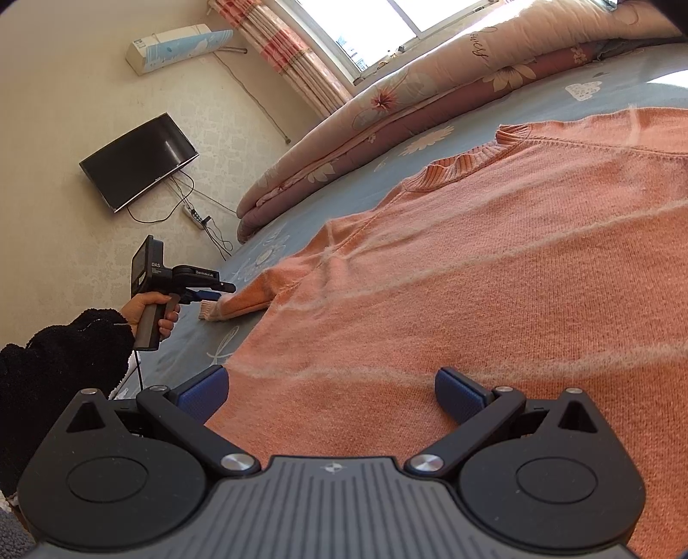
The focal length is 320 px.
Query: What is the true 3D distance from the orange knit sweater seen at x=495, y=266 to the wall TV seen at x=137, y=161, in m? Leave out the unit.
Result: 2.110
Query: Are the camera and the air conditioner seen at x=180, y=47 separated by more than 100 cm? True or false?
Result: True
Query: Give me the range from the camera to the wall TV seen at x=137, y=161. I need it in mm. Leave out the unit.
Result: 1607
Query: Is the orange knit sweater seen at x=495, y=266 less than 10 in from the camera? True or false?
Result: True
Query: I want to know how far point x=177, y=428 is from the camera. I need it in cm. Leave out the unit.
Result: 6.7
